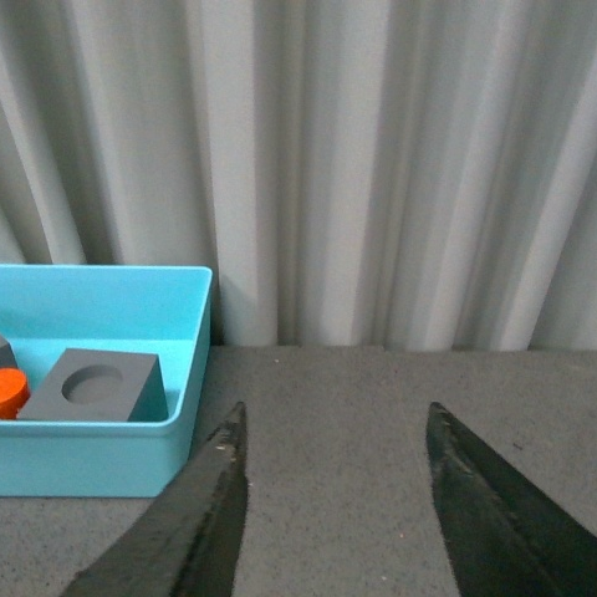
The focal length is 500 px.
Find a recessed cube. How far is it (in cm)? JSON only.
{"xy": [91, 384], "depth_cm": 44.1}
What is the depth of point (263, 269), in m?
0.558
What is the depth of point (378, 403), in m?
0.526
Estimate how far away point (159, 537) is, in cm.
6.4
